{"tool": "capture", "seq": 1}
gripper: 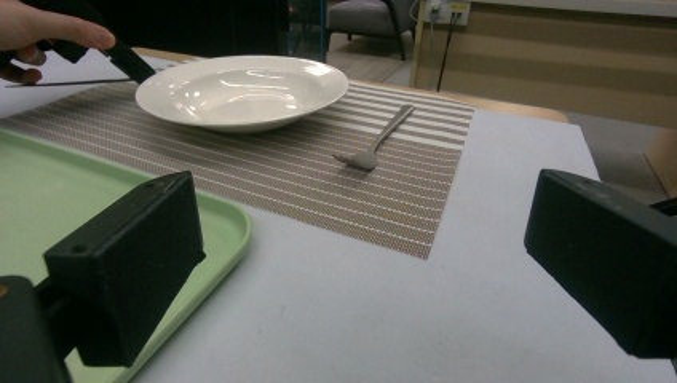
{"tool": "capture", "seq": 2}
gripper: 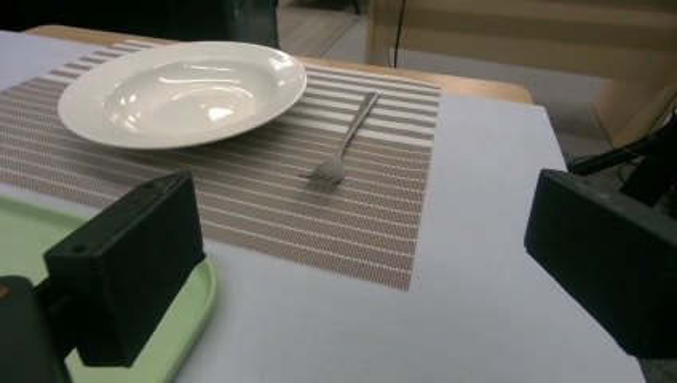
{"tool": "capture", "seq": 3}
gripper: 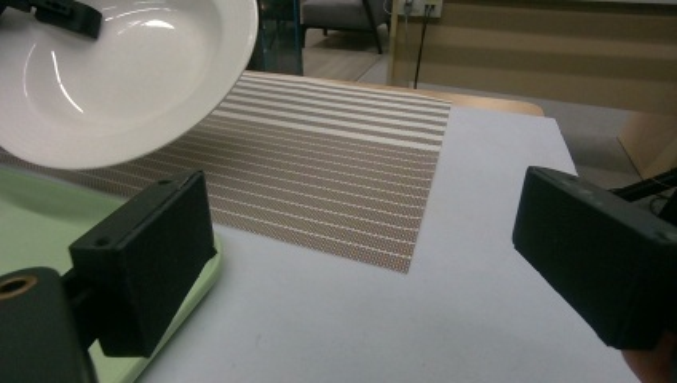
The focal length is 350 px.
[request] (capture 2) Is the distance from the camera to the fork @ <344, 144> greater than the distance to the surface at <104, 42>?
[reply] No
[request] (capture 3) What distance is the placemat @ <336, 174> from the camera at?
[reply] As far as I can tell, the placemat @ <336, 174> is 11.4 inches from the camera.
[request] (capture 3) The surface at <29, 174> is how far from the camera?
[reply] The distance from the camera to the surface at <29, 174> is 11.3 inches.
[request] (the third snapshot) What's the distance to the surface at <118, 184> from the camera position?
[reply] The z-distance from the camera to the surface at <118, 184> is 10.9 inches.
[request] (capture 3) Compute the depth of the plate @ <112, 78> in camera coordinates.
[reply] The camera depth at the plate @ <112, 78> is 10.8 inches.
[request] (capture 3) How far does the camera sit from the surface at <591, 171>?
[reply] The camera is separated from the surface at <591, 171> by 65.1 inches.
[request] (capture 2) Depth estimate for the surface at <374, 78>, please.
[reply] The surface at <374, 78> appears at a camera distance of 16.6 inches.
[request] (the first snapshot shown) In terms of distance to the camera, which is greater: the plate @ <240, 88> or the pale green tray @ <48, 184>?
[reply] Out of the plate @ <240, 88> and the pale green tray @ <48, 184>, the one further from the camera is the plate.
